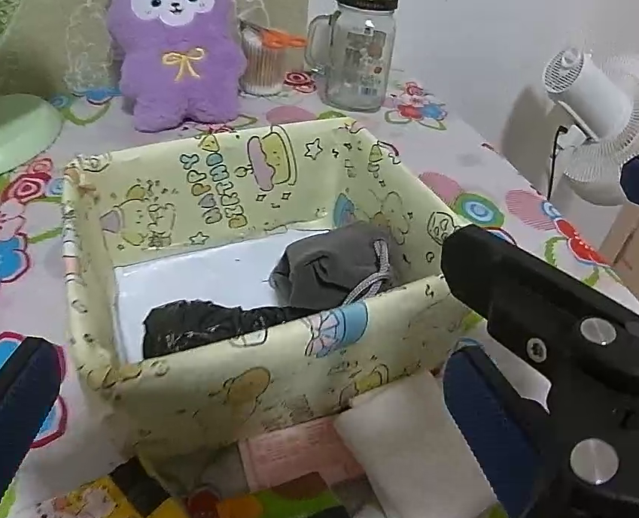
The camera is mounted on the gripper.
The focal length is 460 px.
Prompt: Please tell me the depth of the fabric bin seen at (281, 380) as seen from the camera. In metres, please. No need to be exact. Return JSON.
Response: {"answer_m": 0.19}

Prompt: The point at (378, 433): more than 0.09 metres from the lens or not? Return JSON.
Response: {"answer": true}

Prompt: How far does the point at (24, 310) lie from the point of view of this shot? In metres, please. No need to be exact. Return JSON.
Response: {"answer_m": 0.27}

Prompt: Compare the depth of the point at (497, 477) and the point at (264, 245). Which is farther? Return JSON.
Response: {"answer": "point at (264, 245)"}

